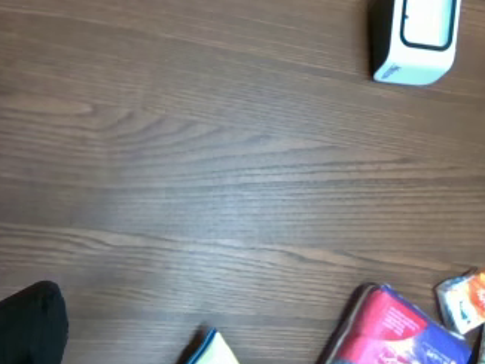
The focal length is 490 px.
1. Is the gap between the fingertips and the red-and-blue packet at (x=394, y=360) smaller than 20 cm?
No.
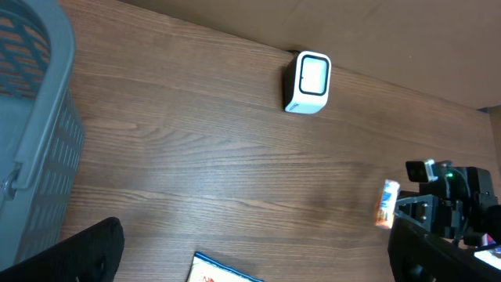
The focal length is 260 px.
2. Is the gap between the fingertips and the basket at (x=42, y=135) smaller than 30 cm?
Yes.
